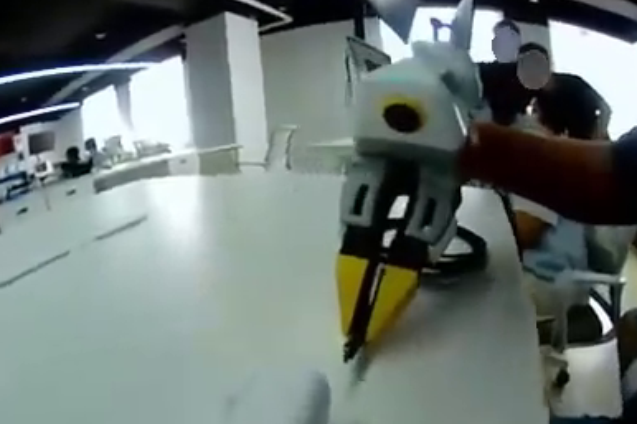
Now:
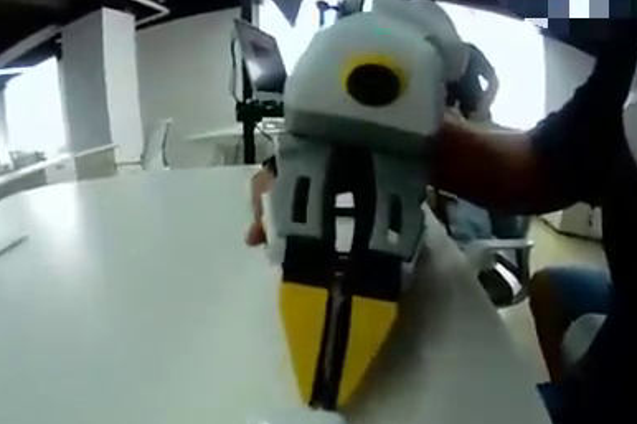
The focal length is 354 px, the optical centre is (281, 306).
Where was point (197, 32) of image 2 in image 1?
[320, 41]
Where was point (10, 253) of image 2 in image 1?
[128, 230]
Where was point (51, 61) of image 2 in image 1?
[176, 60]
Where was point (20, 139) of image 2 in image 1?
[144, 130]
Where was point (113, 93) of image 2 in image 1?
[238, 95]
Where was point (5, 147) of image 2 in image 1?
[130, 136]
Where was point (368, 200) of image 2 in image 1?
[412, 200]
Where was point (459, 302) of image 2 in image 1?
[494, 296]
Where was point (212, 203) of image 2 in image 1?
[315, 205]
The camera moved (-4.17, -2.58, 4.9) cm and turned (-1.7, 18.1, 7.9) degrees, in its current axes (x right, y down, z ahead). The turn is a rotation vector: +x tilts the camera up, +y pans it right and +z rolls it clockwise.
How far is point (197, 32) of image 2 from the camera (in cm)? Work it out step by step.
Match in image 1: (320, 41)
Lens distortion: too large to triangulate
Estimated depth ≈ 370.7 cm
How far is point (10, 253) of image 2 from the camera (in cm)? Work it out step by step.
Match in image 1: (128, 230)
Lens distortion: too large to triangulate
Estimated depth ≈ 38.3 cm
